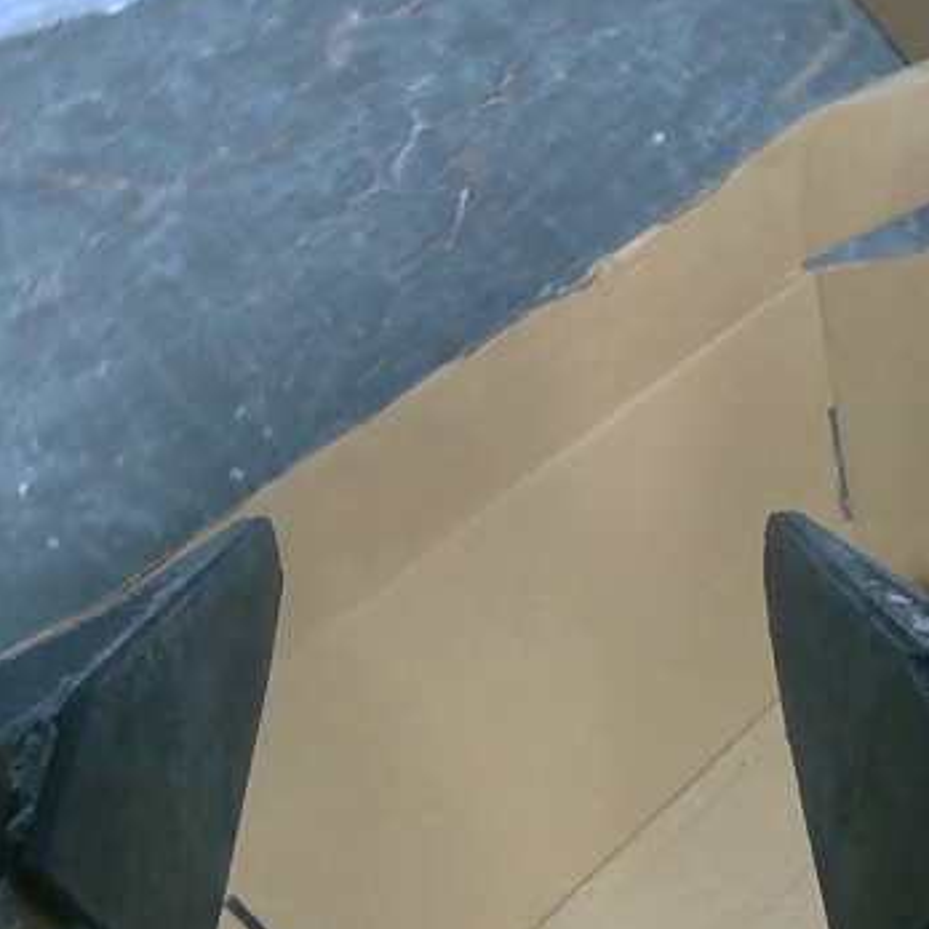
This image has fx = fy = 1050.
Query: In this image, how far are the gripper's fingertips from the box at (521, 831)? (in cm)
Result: 26.0 cm
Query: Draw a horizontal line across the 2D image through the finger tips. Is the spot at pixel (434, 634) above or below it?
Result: below
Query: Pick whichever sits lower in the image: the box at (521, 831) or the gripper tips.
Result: the box at (521, 831)
